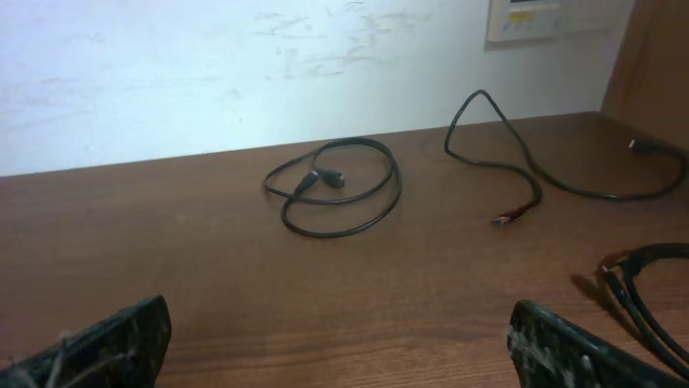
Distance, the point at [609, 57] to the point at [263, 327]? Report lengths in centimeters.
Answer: around 71.8 cm
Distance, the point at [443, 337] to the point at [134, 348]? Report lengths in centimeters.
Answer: around 24.7 cm
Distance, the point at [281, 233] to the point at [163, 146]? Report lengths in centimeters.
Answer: around 33.2 cm
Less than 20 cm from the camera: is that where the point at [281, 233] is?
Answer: no
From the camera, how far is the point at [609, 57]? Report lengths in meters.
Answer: around 0.611 m
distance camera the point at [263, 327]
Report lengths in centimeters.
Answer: around 29.6 cm
